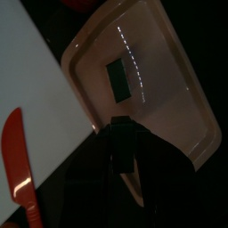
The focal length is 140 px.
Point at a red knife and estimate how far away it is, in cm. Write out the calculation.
Location: (20, 169)
Opposite edges: (6, 172), (29, 167)
Size in pixels = √((29 - 6)² + (172 - 167)²) = 24 px
Physical size ≈ 3.6 cm
Distance from the camera = focal length · physical size / size in pixels = 140 · 3.6 / 24 = 21.0 cm
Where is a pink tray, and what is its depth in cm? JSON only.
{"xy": [177, 98], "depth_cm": 20.1}
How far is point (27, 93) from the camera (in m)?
0.200
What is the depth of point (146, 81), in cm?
19.9
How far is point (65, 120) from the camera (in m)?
0.203
